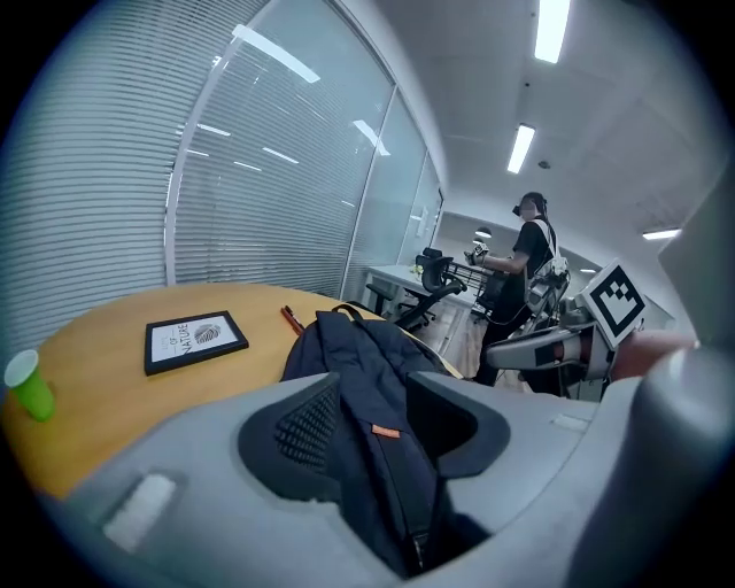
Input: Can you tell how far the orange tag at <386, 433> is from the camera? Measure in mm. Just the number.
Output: 172
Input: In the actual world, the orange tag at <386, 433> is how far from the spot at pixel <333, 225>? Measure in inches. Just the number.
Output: 44.1
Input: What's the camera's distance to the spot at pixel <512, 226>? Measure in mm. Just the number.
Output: 3027
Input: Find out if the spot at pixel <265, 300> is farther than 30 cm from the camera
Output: Yes.
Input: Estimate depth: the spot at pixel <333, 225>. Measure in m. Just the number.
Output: 1.082
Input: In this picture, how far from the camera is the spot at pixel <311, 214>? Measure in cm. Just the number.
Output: 90.2
